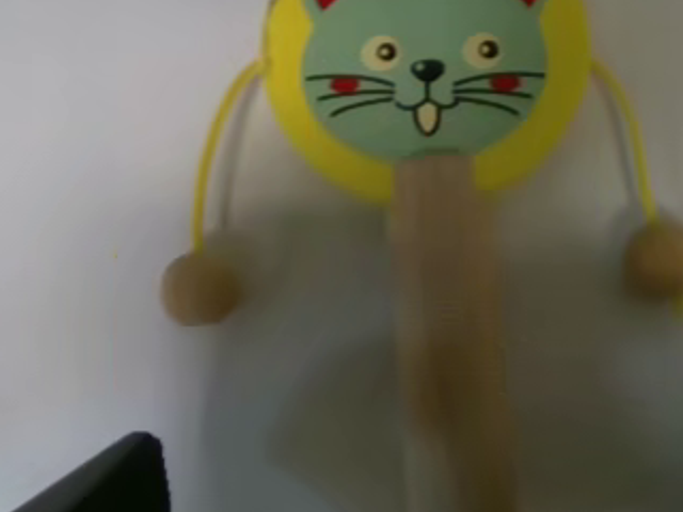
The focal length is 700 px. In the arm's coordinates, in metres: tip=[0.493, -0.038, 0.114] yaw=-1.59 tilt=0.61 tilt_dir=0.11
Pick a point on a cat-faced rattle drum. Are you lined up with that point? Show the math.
Cat-faced rattle drum: at (434, 212)
Where the gripper would land if it went straight down: (400, 431)
Offset right in the image ≈ 0.005 m
Offset up in the image ≈ 0.035 m
Image right, in the arm's axes = (cos(yaw), sin(yaw)) = (cos(-1.59), sin(-1.59)) = (-0.019, -1.000)
Image up, in the arm's axes = (-sin(yaw), cos(yaw)) = (1.000, -0.019)
Move = offset right · image right + offset up · image up = 0.005 · (-0.019, -1.000) + 0.035 · (1.000, -0.019) = (0.035, -0.006) m
Target = tip + move = (0.493, -0.038) + (0.035, -0.006) = (0.528, -0.044) m
Distance to move = √(0.035² + (-0.006)²) = 0.036 m
Lined up (within 0.02 m)? 0.036 ≥ 0.02, so no
